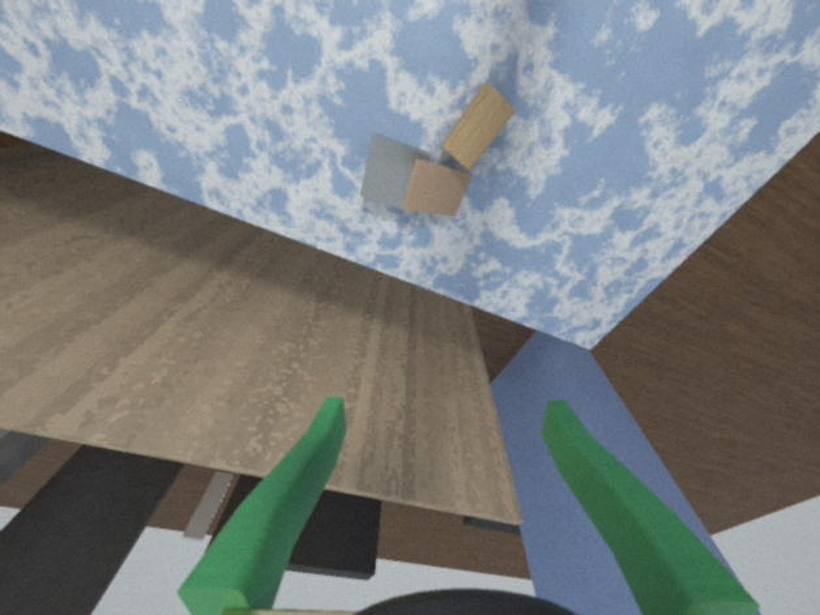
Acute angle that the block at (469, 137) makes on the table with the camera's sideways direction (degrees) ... 54°
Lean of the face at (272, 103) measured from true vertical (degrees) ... 90°
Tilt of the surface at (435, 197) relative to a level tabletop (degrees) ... 27°
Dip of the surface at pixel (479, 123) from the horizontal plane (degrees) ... 0°
